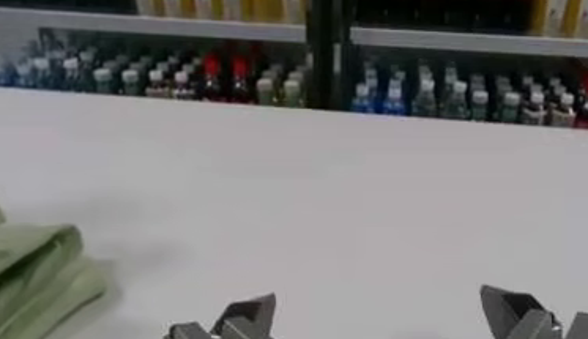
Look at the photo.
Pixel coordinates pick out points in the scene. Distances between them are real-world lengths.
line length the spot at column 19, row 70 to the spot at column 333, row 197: 132.7 cm.
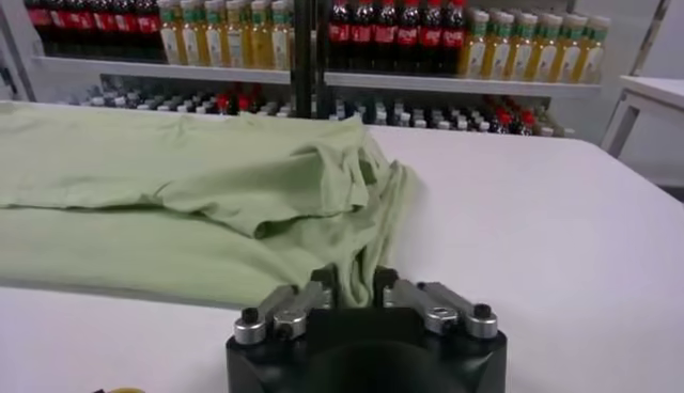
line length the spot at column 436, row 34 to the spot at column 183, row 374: 114.6 cm.
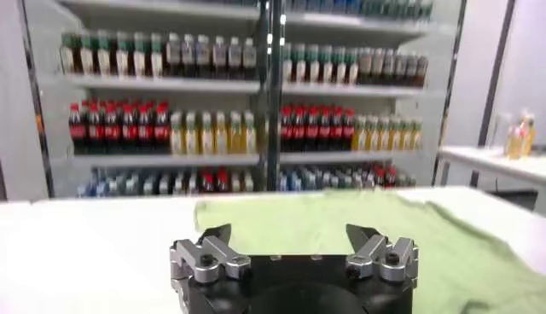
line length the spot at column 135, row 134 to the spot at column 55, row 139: 33.3 cm.
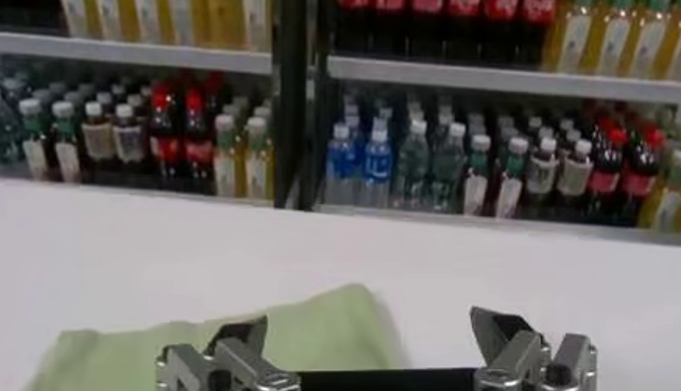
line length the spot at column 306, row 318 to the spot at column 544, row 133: 97.3 cm.
